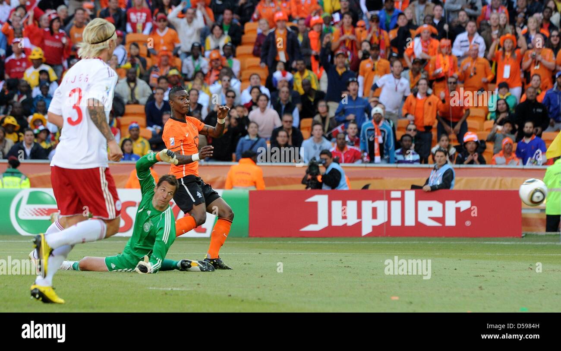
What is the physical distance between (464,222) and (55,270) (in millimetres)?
10964

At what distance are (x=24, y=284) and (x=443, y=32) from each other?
1528cm

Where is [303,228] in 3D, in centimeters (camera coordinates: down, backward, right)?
(104, -1620, 45)

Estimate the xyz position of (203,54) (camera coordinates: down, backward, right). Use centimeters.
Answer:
(-320, -2200, -204)

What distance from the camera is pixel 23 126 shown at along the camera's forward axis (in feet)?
64.0

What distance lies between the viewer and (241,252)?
12609 millimetres

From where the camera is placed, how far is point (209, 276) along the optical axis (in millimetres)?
8656

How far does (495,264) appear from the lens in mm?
10539

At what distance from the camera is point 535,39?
19953mm

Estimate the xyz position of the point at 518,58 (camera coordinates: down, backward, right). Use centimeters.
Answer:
(-283, -2005, 574)

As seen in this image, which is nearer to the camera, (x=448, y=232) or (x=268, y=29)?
(x=448, y=232)

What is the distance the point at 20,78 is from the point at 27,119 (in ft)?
6.10

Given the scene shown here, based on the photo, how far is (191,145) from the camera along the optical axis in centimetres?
989

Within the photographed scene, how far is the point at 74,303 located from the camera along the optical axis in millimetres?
6520

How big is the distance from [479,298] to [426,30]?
13884mm

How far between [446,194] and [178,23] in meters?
9.73

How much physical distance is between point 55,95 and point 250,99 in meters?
13.0

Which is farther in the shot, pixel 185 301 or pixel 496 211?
pixel 496 211

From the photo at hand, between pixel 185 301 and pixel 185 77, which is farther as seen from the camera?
pixel 185 77

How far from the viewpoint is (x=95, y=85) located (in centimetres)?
662

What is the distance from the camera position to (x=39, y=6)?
23.3 metres
